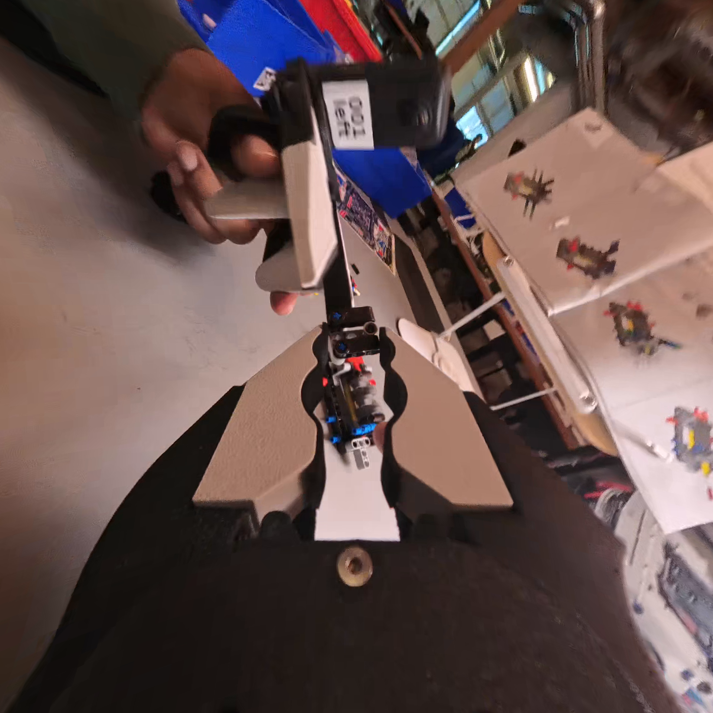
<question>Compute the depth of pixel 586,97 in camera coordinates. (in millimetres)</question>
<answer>3690 mm</answer>
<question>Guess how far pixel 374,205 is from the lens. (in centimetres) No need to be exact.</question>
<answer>64 cm</answer>
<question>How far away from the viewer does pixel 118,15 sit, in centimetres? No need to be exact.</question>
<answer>17 cm</answer>
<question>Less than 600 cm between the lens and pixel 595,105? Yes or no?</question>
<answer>yes</answer>
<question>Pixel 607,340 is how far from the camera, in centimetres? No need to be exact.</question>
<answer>34 cm</answer>
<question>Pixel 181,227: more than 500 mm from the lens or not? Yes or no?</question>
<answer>no</answer>
